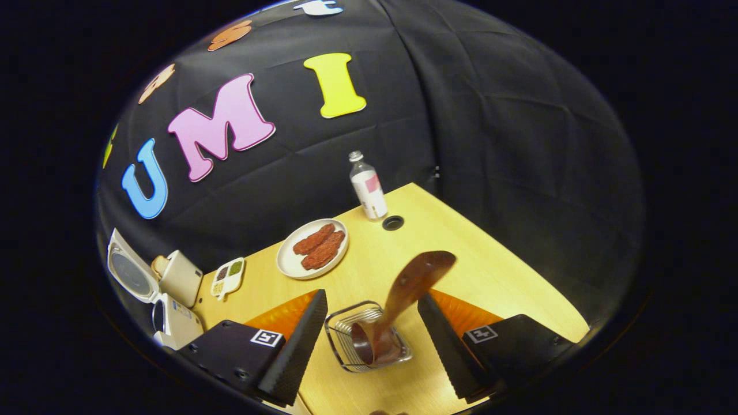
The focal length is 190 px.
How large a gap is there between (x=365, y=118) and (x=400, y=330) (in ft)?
2.340

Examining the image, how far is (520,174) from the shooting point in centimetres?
50.1

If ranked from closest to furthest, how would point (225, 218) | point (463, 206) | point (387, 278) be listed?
1. point (387, 278)
2. point (225, 218)
3. point (463, 206)

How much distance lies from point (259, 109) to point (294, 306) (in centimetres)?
64.2

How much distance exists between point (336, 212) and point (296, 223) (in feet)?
0.542

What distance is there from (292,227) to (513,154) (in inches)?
34.74

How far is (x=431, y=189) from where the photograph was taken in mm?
878

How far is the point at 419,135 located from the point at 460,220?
20.75 inches

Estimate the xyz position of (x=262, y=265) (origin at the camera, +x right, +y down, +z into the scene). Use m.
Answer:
(-0.317, 0.179, 0.462)

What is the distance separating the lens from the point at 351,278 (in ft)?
1.139

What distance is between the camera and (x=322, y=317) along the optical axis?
0.116 metres

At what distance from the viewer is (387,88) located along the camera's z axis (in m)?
0.582

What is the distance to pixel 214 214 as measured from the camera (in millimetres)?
505

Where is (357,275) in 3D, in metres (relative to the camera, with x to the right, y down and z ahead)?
(-0.025, 0.145, 0.350)

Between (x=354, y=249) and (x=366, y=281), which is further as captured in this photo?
(x=354, y=249)

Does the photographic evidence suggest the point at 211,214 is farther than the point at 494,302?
Yes

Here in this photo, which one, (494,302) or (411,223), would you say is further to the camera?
(411,223)

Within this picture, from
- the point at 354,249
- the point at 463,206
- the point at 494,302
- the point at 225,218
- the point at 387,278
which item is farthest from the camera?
the point at 463,206

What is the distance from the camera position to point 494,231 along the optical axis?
73.3cm

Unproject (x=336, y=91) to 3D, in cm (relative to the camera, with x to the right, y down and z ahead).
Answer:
(-11.8, -48.6, 51.7)

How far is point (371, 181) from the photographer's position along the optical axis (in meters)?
0.433

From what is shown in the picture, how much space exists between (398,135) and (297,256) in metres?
0.626

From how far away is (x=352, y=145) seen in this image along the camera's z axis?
0.631 meters
